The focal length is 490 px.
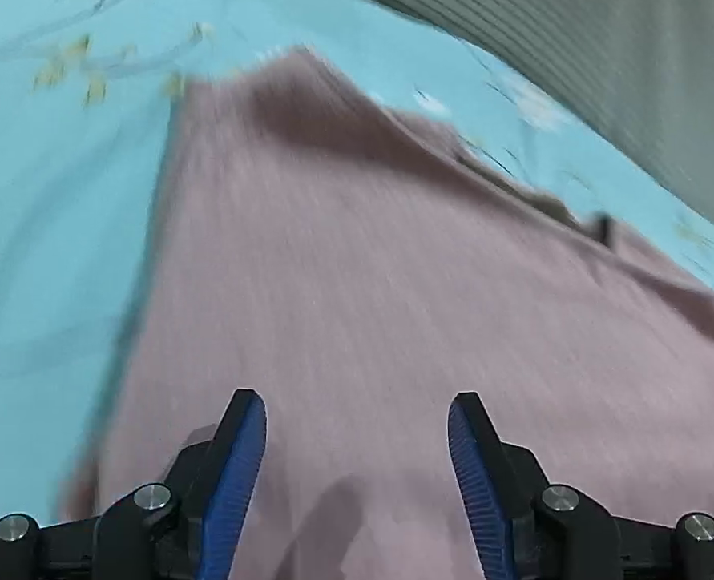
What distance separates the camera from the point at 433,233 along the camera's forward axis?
27.3 cm

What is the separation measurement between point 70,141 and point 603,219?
0.394m

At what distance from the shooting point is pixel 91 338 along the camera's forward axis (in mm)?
163

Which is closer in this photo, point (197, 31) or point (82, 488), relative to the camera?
point (82, 488)

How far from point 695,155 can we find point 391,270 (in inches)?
19.95

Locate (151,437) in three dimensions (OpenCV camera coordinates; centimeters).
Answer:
(-6.8, 4.9, 14.8)

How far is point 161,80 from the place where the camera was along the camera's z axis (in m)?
0.245

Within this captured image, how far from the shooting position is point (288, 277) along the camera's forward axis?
211mm

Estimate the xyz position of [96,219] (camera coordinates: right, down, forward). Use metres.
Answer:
(-0.112, -0.030, 0.190)

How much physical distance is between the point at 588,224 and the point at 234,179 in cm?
29.3

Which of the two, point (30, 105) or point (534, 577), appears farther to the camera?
point (30, 105)

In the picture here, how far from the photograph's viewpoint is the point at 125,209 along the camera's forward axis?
0.652ft

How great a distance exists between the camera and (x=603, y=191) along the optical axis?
0.421m

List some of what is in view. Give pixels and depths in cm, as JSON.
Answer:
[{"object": "mauve ribbed knit garment", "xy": [407, 313], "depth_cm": 23.0}]

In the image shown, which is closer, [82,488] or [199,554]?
[199,554]

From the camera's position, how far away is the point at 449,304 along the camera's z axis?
247mm

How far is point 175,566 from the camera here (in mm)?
65

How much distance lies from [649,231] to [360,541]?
0.422 meters
